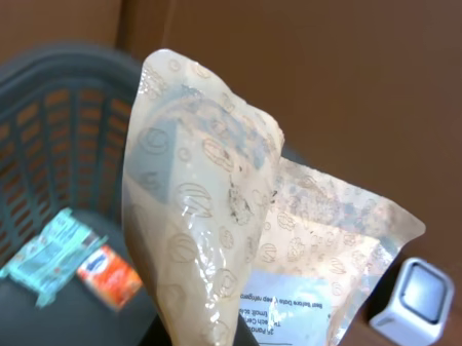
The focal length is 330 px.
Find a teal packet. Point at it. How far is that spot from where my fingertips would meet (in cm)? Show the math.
Where the fingertips would meet: at (195, 303), depth ≈ 9.5 cm
Teal packet: at (43, 266), depth ≈ 40.9 cm
Ahead = object depth - fingertip depth = 40.9 - 9.5 = 31.4 cm
Right of the fingertips ≈ -19.0 cm
Down from the fingertips ≈ 6.6 cm
Total distance = sqrt(ahead^2 + right^2 + down^2) = sqrt(31.4^2 + (-19.0)^2 + 6.6^2) = 37.3 cm
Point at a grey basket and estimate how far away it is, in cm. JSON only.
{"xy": [6, 155], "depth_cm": 30.8}
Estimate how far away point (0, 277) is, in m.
0.394
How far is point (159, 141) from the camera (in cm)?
7.0
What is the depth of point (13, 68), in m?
0.275
